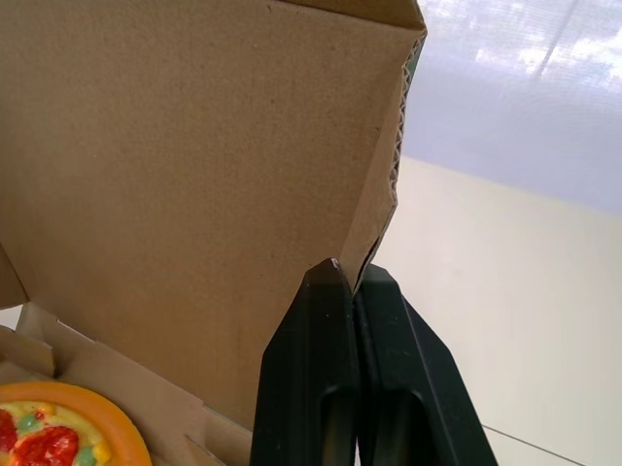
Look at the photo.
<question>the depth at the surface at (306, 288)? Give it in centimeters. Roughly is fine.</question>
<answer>7 centimeters</answer>
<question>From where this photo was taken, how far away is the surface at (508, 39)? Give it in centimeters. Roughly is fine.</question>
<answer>49 centimeters</answer>
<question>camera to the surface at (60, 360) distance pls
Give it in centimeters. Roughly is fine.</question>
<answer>25 centimeters</answer>
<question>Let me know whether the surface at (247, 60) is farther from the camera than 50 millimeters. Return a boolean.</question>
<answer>true</answer>
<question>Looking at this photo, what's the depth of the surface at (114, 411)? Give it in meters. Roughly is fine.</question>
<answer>0.22 meters</answer>
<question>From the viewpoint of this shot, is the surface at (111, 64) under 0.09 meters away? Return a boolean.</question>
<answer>false</answer>
